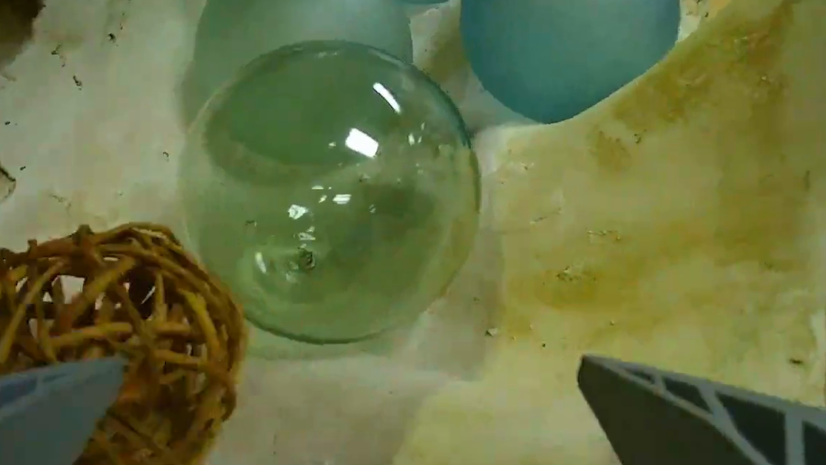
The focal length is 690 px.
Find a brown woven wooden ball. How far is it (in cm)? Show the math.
Pixel: (127, 293)
Endpoints: (6, 249), (213, 440)
Size in the image = √((213 − 6)² + (440 − 249)²) = 282 px
Physical size ≈ 8.1 cm
Distance = focal length × physical size ÷ size in the image = 690 × 8.1 ÷ 282 = 19.8 cm
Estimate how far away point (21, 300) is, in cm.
18.0
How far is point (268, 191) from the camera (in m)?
0.23
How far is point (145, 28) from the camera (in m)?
0.33
